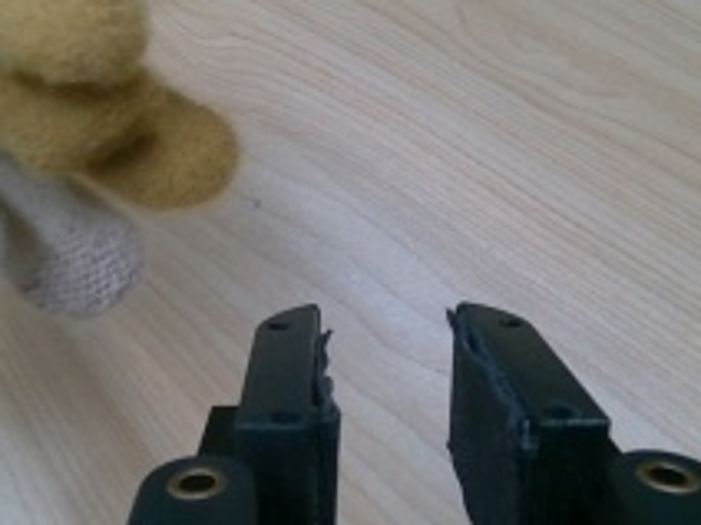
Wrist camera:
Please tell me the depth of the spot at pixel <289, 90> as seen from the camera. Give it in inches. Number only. 10.8
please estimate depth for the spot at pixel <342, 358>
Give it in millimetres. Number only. 203
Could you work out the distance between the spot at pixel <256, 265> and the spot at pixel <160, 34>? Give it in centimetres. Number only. 13.3
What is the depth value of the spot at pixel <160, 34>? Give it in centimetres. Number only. 30.3
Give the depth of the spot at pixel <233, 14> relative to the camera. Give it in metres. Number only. 0.306
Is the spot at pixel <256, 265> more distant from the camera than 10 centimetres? yes
